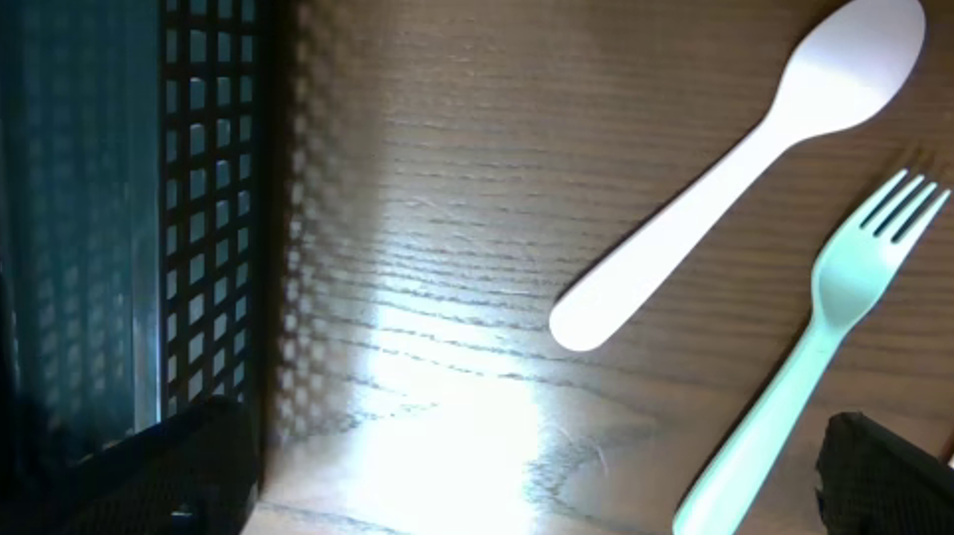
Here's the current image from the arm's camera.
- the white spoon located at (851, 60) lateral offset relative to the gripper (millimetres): right by 101
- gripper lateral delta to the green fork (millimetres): right by 113
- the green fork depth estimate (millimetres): 216
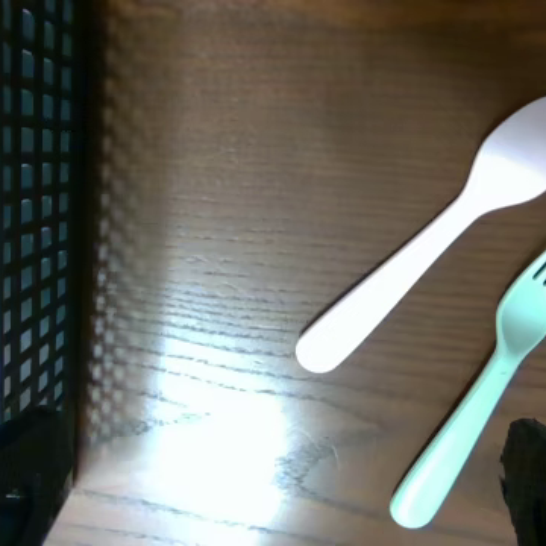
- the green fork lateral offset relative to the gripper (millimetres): right by 115
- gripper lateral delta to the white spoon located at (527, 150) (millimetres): right by 101
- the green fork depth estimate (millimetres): 216
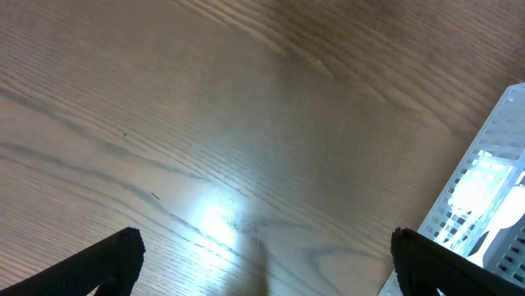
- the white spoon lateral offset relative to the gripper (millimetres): right by 300
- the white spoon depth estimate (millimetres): 325
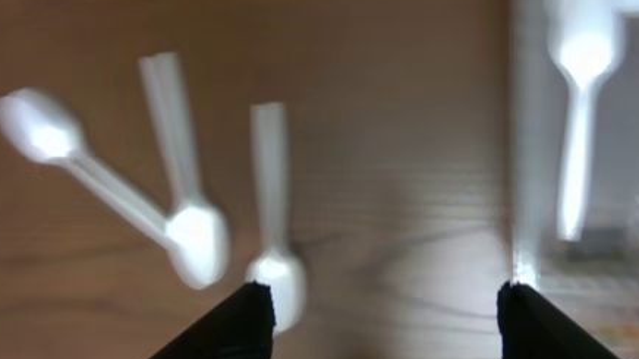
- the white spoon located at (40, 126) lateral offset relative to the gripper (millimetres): left by 250
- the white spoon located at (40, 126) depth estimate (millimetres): 347
